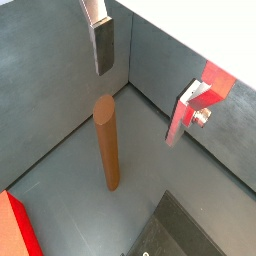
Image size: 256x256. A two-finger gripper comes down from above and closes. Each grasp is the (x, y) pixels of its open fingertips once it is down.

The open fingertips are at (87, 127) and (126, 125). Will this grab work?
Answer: Yes

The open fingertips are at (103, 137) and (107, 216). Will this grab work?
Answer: No

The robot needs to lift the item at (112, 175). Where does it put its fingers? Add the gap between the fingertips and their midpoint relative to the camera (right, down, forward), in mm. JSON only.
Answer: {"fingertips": [[88, 131], [124, 129]], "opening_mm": 45, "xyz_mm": [-23, 1, 197]}

